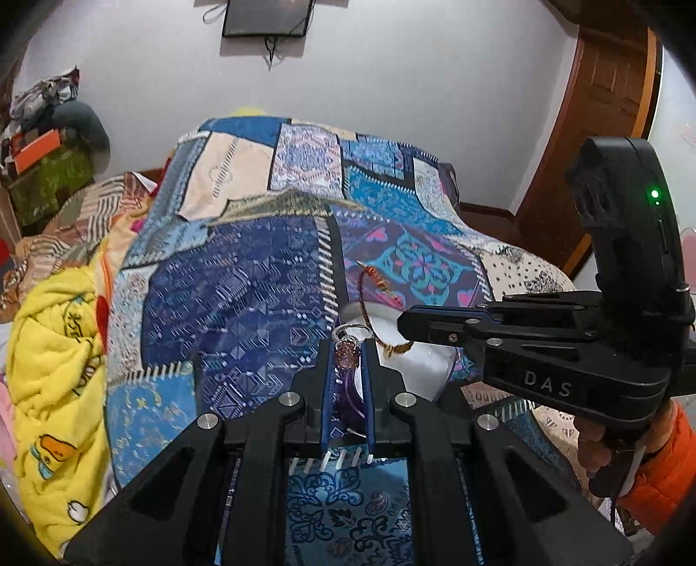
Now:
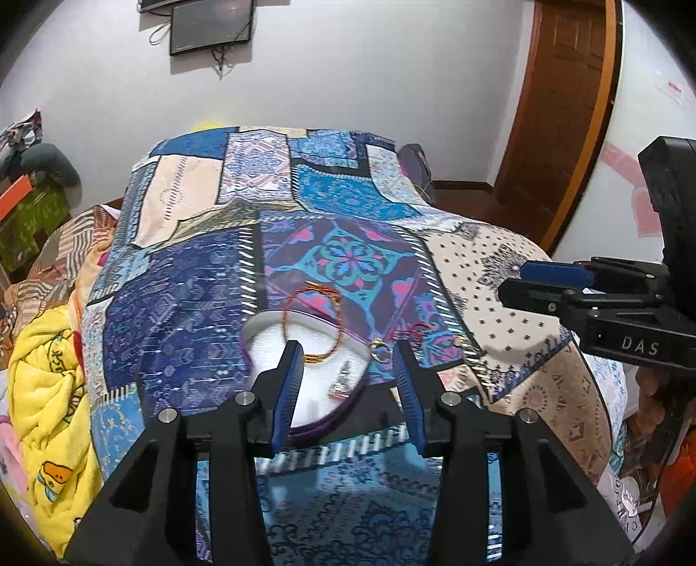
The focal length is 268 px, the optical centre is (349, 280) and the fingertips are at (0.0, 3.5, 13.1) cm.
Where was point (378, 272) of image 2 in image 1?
[446, 281]
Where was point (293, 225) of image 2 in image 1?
[366, 223]
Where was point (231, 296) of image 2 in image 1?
[309, 283]
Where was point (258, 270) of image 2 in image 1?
[337, 261]
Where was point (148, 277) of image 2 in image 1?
[209, 250]
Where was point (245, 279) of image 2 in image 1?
[323, 268]
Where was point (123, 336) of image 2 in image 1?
[176, 308]
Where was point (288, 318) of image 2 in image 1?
[372, 312]
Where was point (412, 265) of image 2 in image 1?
[472, 278]
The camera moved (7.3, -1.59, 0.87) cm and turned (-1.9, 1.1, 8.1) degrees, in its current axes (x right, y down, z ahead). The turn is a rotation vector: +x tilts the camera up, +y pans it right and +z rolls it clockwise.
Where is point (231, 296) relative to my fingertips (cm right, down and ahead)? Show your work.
Match in image 1: (309, 283)
Lens distortion: too large to triangulate
Depth by eye ≈ 24.3 cm
Right of the camera ≈ -11.5 cm
Down from the camera ≈ 1.6 cm
From the fingertips = (right, down, depth) − fingertips = (-11.5, 1.6, 24.3) − (0.0, 3.5, 13.1) = (-11.5, -1.9, 11.2) cm
Between the fingers? no
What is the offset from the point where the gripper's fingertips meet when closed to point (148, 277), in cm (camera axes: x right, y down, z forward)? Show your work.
Match in image 1: (209, 250)
Lens distortion: too large to triangulate
Depth by eye ≈ 24.3 cm
Right of the camera ≈ -23.0 cm
Down from the camera ≈ -0.4 cm
From the fingertips = (right, down, depth) − fingertips = (-23.0, -0.4, 24.3) − (0.0, 3.5, 13.1) = (-23.0, -3.9, 11.2) cm
Between the fingers? no
